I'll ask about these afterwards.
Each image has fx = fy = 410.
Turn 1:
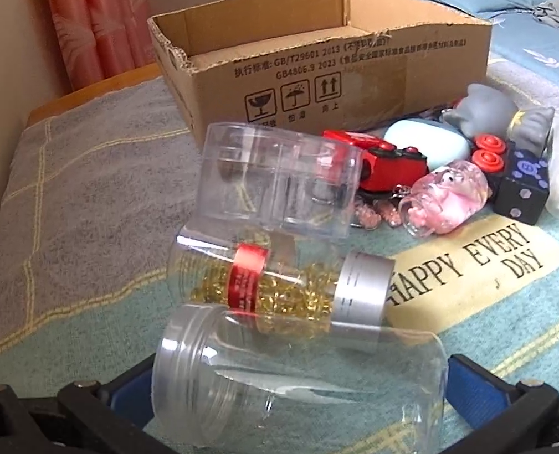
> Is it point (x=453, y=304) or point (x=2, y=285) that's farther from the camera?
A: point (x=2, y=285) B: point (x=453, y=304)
A
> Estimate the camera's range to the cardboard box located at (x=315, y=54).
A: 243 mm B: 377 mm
A
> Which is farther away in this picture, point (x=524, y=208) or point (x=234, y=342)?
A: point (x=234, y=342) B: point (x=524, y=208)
B
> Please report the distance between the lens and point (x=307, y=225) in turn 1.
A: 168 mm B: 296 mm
A
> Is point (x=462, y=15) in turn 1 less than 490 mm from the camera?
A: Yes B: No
A
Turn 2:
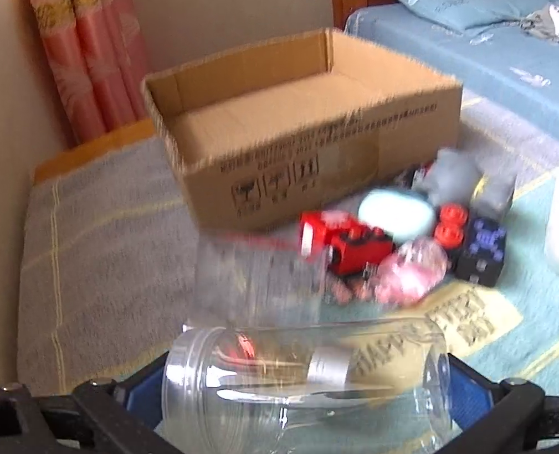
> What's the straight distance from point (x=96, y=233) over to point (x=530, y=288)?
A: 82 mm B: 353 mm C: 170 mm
B
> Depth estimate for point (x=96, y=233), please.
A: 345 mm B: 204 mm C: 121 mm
A
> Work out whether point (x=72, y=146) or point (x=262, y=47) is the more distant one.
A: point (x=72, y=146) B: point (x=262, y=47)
A
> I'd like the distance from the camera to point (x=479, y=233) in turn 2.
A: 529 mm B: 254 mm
B
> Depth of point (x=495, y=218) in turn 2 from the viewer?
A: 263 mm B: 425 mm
A
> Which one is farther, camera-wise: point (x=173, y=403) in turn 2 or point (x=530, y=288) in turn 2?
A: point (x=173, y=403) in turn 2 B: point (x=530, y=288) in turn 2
B
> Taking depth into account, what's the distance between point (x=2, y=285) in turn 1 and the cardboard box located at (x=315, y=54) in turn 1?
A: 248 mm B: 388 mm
A
